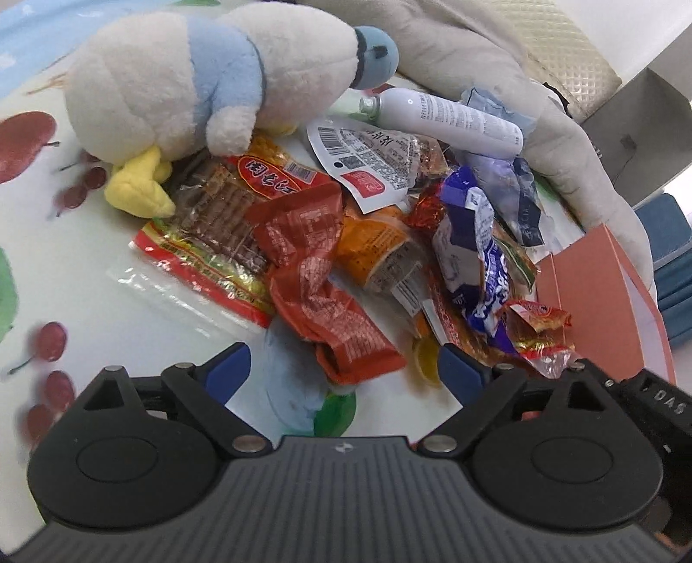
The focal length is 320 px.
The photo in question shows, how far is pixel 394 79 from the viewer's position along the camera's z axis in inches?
17.06

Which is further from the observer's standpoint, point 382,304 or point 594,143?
point 594,143

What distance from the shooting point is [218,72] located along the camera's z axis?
13.7 centimetres

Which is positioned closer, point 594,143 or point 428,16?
point 428,16

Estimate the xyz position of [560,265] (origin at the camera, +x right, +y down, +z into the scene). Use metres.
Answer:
(0.263, -0.008, 0.335)

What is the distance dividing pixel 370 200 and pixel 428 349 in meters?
0.116

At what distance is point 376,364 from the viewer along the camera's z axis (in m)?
0.168

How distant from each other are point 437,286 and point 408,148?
13.1cm

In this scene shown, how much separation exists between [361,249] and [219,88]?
12.9 cm

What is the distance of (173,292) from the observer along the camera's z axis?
0.159 metres

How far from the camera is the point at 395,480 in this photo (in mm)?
49

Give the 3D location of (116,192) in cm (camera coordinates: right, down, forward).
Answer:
(-12.5, -4.3, 14.0)

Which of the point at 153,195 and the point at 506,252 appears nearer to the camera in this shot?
the point at 153,195

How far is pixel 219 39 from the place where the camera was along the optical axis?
0.437ft

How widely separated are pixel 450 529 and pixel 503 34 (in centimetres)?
81.5

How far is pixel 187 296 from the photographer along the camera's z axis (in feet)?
0.532

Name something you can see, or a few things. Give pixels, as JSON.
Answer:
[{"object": "tablecloth", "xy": [39, 242]}]

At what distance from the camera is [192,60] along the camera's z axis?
122 mm
